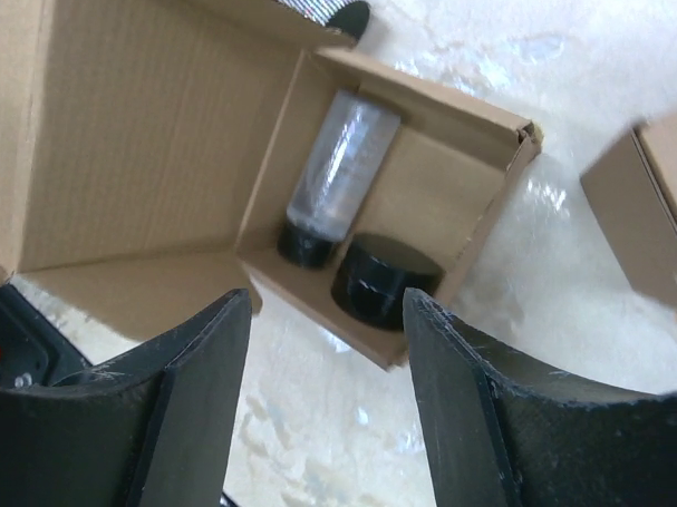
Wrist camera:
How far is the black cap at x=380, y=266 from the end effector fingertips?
6.0 cm
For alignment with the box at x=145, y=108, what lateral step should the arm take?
6.5 cm left
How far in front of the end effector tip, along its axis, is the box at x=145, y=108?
5.8 cm
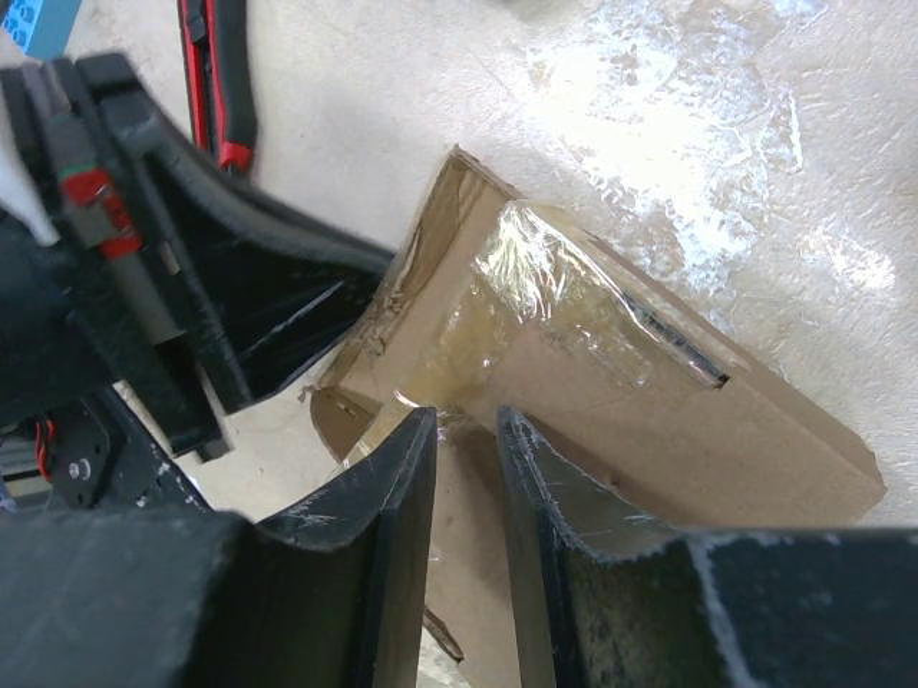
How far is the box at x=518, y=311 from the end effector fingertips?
3.2 cm
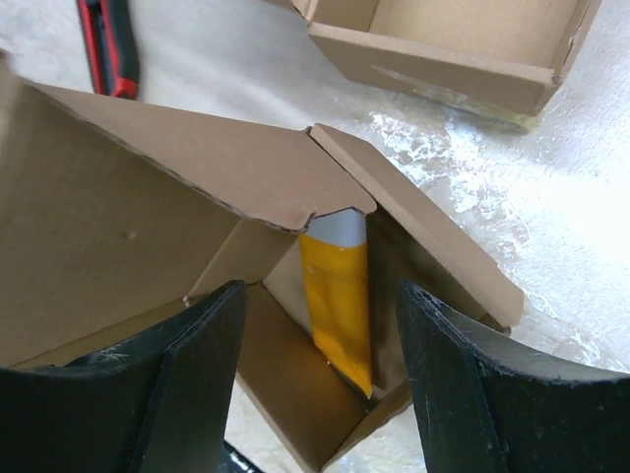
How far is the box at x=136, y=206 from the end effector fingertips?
7.2 cm
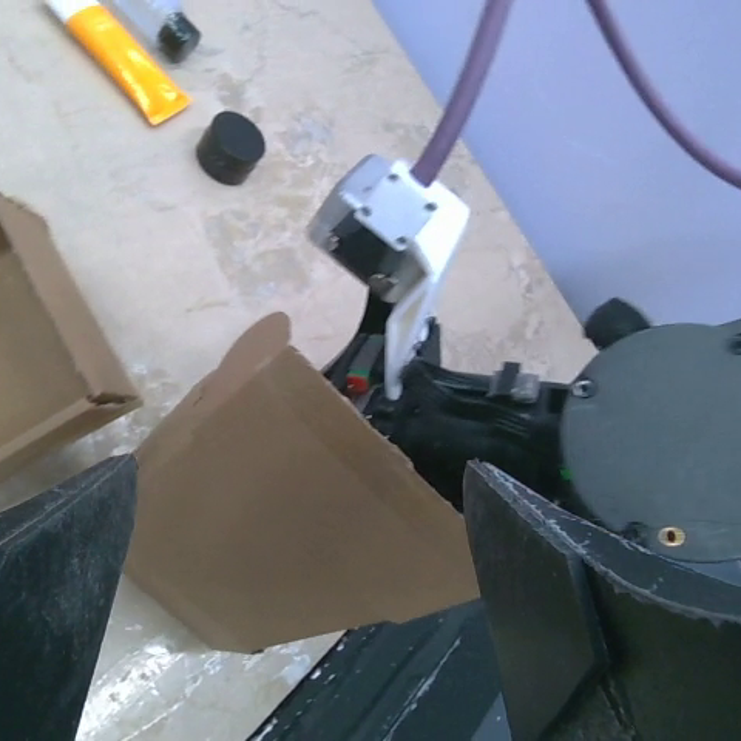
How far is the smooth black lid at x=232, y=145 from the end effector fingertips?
36.1 cm
